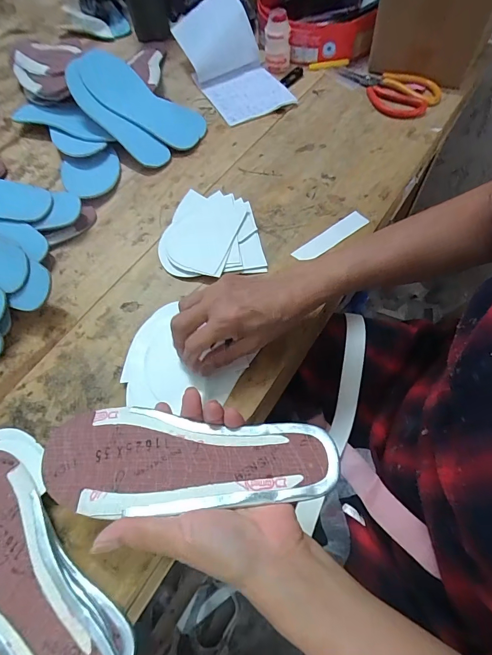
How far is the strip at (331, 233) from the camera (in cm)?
46.9
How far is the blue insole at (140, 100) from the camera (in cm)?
57.2
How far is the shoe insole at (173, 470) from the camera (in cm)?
27.9
